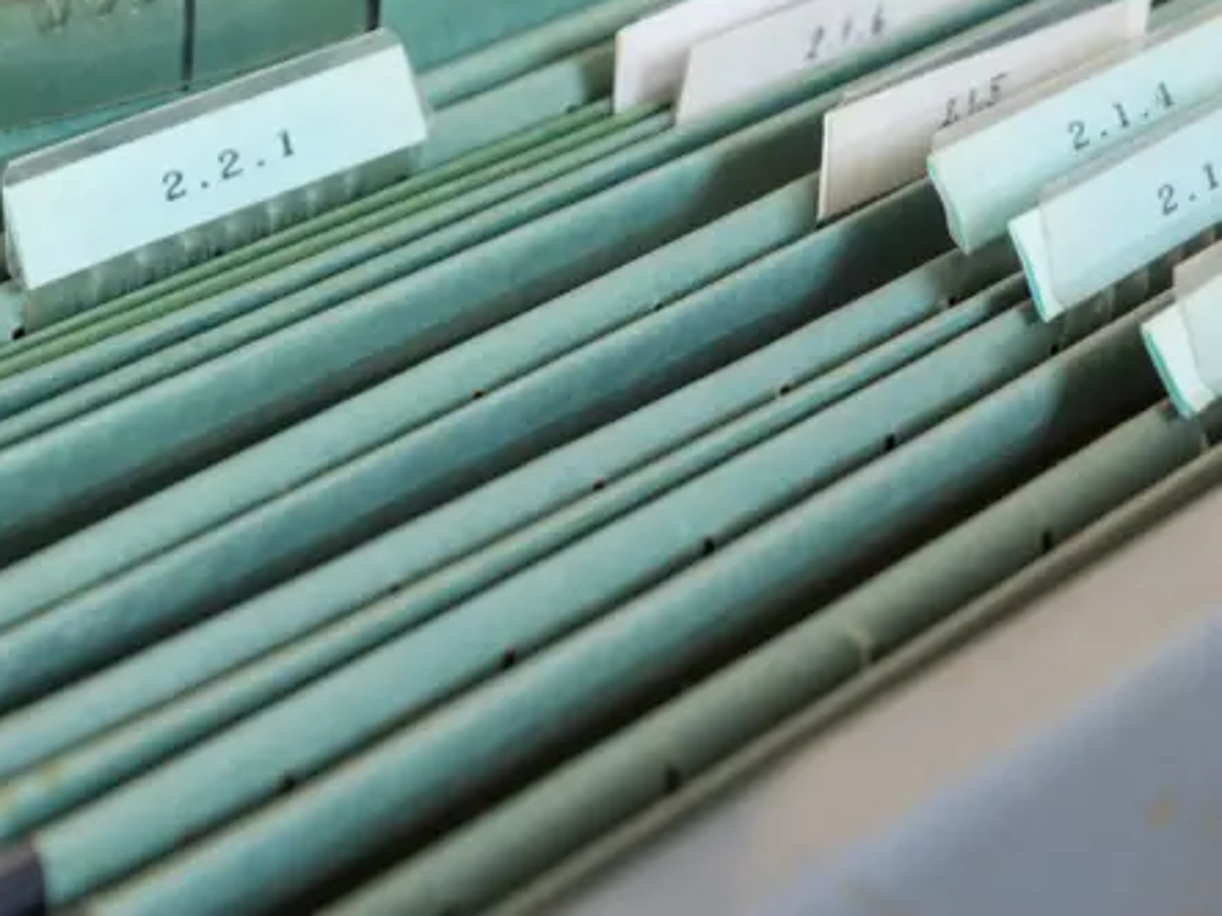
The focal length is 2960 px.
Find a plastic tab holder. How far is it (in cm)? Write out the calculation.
Position in the image: (208, 175)
Edges: (9, 257), (417, 86)
Apparent size = √((417 − 9)² + (257 − 86)²) = 442 px
Real size ≈ 4.4 cm
Depth = focal length × real size / apparent size = 2960 × 4.4 / 442 = 29.5 cm
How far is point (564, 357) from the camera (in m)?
0.283
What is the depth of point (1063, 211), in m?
0.286
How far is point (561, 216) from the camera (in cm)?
30.2
